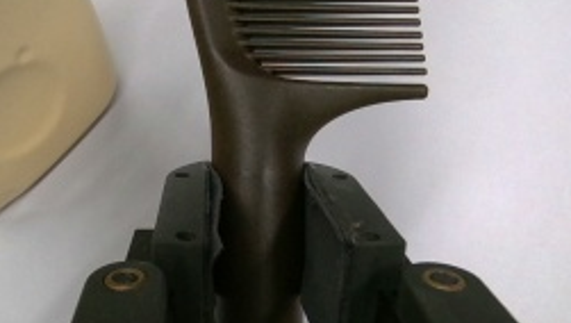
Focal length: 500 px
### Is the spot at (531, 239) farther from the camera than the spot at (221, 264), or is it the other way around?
The spot at (531, 239).

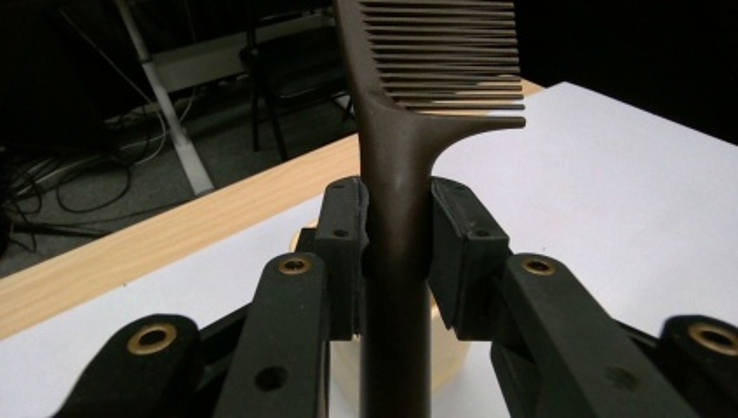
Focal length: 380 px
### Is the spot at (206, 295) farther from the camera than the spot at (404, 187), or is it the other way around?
The spot at (206, 295).

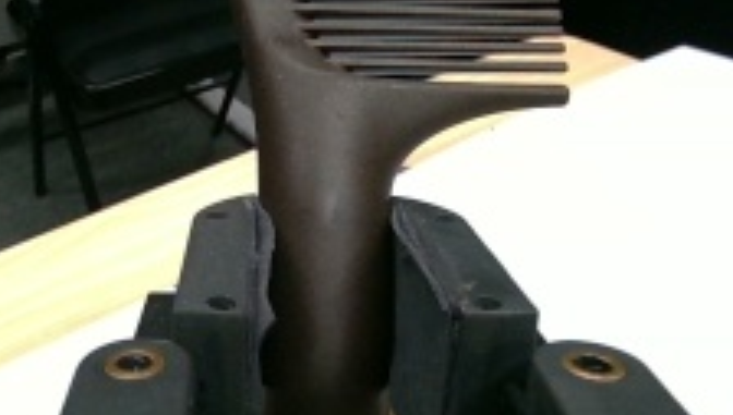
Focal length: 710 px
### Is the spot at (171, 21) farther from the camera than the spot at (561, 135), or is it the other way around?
The spot at (171, 21).

